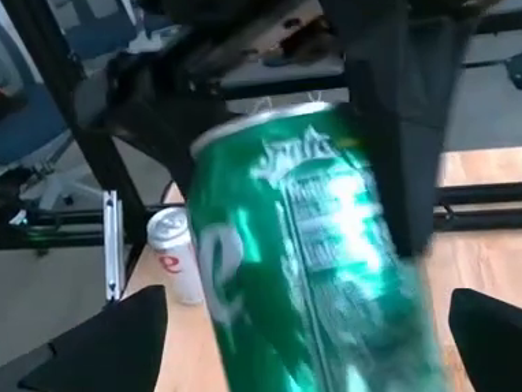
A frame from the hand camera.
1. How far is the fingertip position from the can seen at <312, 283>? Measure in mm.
5 millimetres
